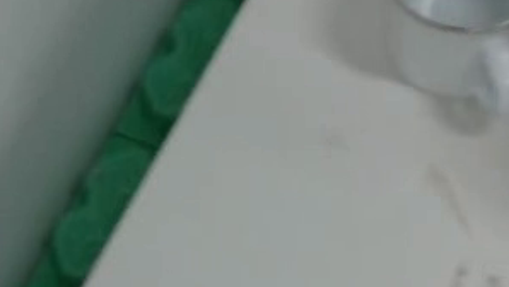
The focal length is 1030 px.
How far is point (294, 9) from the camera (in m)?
0.603
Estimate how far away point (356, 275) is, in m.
0.534
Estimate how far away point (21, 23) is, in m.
0.687
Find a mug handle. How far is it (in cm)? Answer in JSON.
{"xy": [501, 84], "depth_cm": 49.6}
